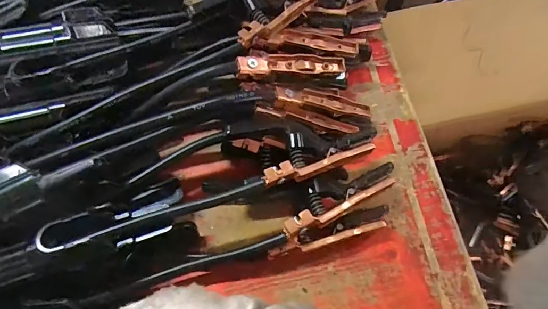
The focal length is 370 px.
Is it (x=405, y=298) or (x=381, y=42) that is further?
(x=381, y=42)

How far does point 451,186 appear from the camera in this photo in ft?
1.825

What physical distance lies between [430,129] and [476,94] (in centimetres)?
8.0

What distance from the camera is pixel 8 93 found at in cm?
28.5

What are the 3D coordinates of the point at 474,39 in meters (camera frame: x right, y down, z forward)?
(0.259, -0.148, 0.472)

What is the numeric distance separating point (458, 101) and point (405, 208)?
0.778ft

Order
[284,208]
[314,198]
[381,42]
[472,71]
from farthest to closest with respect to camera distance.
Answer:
[472,71]
[381,42]
[284,208]
[314,198]

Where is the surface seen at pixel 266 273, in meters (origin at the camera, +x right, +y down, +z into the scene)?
(-0.006, 0.095, 0.292)

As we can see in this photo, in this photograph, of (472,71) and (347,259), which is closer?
(347,259)

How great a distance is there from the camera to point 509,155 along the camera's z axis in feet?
1.805

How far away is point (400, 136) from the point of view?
1.118ft

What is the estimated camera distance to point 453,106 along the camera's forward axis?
1.556 feet

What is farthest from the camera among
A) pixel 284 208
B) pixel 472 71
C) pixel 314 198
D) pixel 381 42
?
pixel 472 71

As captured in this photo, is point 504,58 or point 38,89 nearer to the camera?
point 38,89

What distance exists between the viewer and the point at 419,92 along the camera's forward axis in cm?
47.3

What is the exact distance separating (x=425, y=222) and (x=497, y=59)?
29.5 cm

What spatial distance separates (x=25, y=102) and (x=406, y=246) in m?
0.324

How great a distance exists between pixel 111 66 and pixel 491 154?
1.710ft

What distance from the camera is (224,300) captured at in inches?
7.89

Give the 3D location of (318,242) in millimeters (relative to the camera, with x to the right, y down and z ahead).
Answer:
(34, 67, 280)

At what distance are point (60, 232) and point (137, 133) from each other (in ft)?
0.282

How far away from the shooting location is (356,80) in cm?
36.8

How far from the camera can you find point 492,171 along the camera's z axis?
21.22 inches
